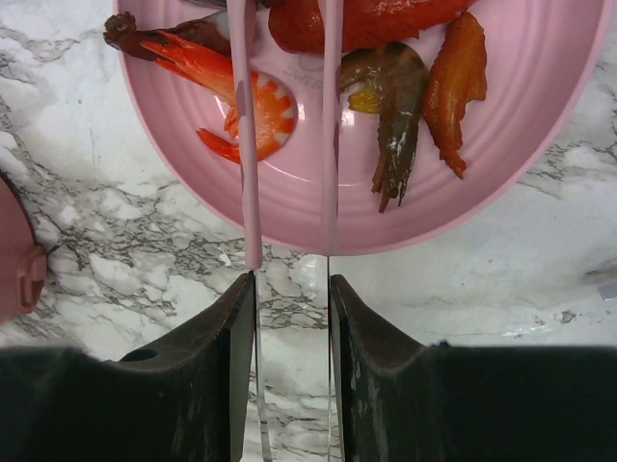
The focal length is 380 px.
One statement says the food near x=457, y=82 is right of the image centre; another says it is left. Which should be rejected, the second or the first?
The second
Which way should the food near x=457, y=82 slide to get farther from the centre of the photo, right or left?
Right
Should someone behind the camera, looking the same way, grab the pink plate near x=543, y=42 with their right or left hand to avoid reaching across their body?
Right
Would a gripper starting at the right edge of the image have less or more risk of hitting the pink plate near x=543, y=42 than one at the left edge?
More
